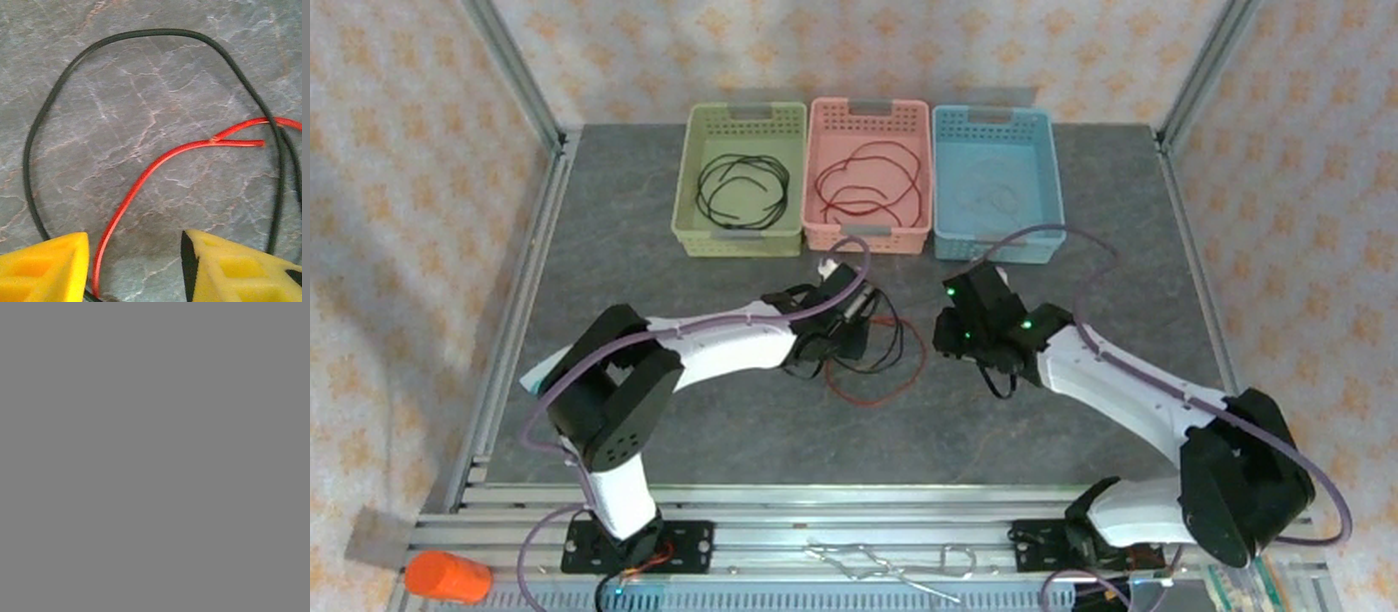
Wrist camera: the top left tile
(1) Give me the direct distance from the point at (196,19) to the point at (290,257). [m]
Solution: About 0.135 m
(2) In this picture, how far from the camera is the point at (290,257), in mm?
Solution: About 132 mm
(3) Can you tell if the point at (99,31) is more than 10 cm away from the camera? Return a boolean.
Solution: True
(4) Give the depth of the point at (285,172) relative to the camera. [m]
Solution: About 0.134 m
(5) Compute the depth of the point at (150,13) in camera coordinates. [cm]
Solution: About 13.4 cm
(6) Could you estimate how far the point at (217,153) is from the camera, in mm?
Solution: About 132 mm
